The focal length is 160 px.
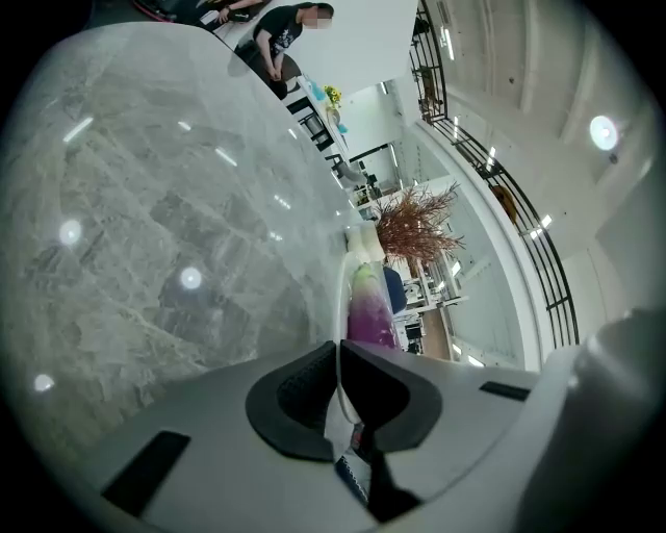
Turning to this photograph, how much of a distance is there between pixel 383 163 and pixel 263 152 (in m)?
7.468

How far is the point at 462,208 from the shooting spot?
110.55 inches

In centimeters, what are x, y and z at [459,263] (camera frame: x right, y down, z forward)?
(306.6, -2.6, 329.4)

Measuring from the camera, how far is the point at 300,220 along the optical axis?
0.222 meters

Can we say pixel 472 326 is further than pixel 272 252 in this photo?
Yes

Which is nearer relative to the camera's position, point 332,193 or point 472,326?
point 332,193

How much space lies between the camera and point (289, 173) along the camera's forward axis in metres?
0.228

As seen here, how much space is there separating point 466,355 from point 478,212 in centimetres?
405.2

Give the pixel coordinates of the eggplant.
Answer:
(368, 312)

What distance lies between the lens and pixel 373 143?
457.7 cm

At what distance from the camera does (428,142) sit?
9.141ft

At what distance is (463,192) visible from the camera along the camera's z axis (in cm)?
216.6

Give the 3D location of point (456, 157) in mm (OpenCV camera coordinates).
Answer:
(2418, -2145, 2309)

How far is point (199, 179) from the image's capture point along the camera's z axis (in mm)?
93

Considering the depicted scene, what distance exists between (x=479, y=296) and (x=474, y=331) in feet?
4.107

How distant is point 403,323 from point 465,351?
2134mm

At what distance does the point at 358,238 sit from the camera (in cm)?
36.6

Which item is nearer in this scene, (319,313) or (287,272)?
(287,272)
